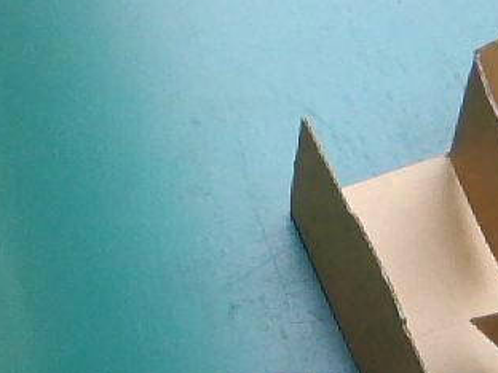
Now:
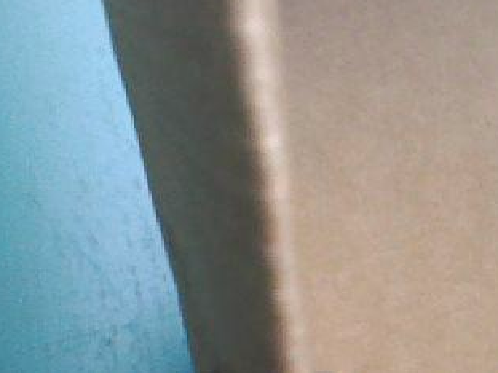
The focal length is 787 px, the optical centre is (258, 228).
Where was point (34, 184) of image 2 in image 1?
[312, 100]
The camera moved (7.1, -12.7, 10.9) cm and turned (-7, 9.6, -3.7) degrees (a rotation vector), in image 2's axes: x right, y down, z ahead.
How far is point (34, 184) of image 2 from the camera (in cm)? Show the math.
In image 1: (312, 100)
Lens distortion: small
Corrected for the turn = (312, 100) rotated by (7, -9.6, 3.7) degrees = (191, -2)
Shift in y = -2 - 184 = -186 px
Pixels from centre = -2 - 228 = -230 px
Depth = (focal length * move down - pixels from centre * move ahead) / shift = (787 * (-12.7) - (-230) * 10.9) / (-186) = (-9994.9 - (-2507)) / (-186) = -7487.9 / (-186) = 40.3 cm
